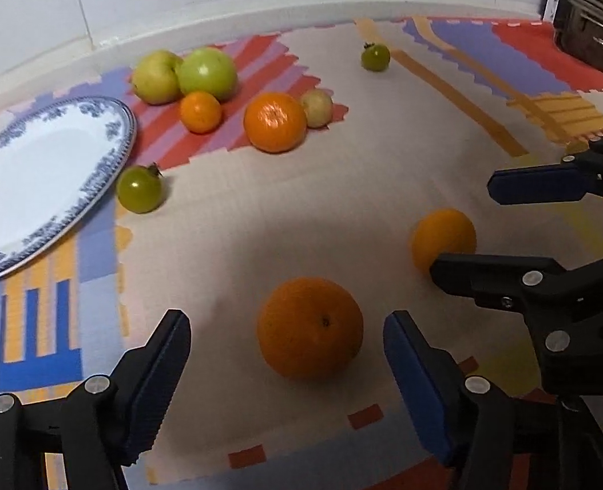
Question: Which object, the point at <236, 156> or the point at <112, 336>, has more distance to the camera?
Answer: point at <236, 156>

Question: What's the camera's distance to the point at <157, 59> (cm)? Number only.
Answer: 25

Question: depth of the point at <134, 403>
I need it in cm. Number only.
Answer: 7

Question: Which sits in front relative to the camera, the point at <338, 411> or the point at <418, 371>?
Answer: point at <418, 371>

